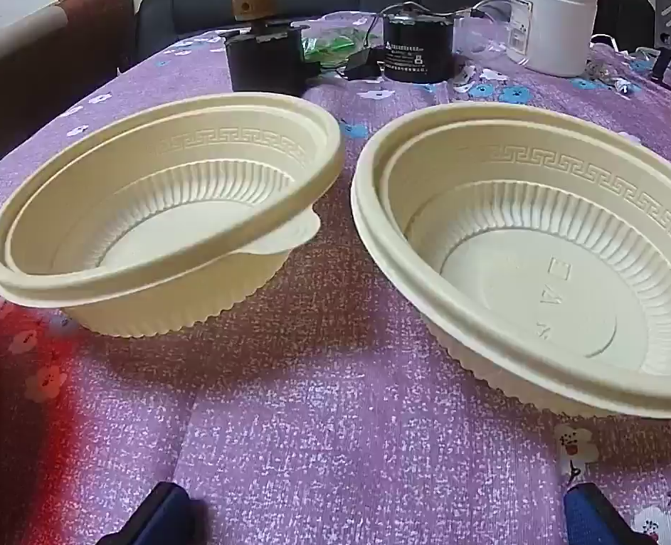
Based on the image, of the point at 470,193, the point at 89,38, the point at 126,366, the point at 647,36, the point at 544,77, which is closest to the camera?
the point at 126,366

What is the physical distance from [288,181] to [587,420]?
0.494ft

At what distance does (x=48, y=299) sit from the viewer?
0.105 metres

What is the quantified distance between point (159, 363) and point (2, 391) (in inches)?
3.09

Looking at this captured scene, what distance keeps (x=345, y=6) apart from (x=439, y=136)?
1308 mm

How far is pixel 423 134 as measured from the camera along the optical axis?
0.150 meters

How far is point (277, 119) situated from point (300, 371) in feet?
0.375

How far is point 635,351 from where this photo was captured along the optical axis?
0.128 metres

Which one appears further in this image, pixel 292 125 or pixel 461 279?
pixel 292 125

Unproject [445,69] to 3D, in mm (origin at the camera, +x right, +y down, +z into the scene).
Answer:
(84, -171, 324)

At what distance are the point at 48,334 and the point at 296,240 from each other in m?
0.126

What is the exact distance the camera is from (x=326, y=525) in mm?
98

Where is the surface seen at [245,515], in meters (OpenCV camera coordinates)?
(-0.025, 0.063, 0.101)

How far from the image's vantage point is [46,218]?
158mm

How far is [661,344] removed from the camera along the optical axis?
126mm

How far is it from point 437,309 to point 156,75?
1.553ft

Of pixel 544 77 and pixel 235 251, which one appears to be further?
pixel 544 77

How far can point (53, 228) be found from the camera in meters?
0.160

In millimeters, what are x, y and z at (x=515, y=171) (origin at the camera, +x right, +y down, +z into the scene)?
(74, -45, 172)

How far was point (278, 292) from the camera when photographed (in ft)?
0.529

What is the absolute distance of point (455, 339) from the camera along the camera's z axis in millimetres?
85

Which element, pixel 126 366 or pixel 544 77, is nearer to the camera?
pixel 126 366

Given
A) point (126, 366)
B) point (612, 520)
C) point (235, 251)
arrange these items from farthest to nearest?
point (126, 366)
point (235, 251)
point (612, 520)
